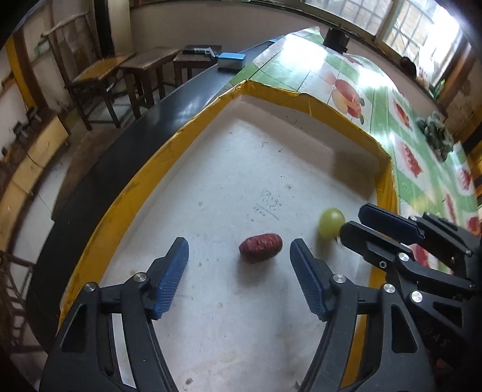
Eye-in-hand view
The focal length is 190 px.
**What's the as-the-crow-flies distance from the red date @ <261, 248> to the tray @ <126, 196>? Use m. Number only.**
0.089

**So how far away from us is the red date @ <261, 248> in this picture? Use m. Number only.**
0.114

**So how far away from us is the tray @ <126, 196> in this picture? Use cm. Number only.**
9.6

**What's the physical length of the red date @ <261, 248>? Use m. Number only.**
0.029

